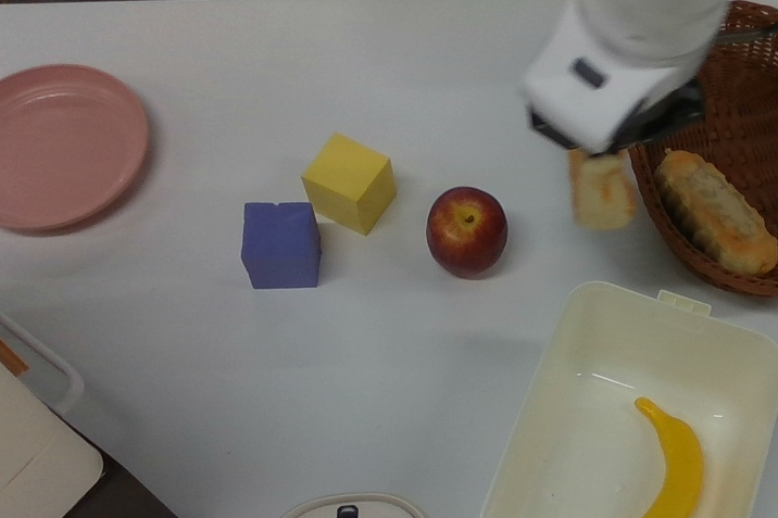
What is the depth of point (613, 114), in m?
0.56
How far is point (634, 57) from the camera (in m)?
0.55
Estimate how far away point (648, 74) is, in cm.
55.8
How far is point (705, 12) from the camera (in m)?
0.52
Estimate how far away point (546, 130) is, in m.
0.70
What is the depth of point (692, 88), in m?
0.70
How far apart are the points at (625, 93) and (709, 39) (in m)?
0.06
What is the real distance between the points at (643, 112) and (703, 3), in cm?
13.4
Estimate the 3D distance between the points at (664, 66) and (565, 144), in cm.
17.7
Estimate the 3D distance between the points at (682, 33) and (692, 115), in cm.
16.8
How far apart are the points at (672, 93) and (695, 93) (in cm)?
7.7
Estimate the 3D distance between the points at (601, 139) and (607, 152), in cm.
20.5
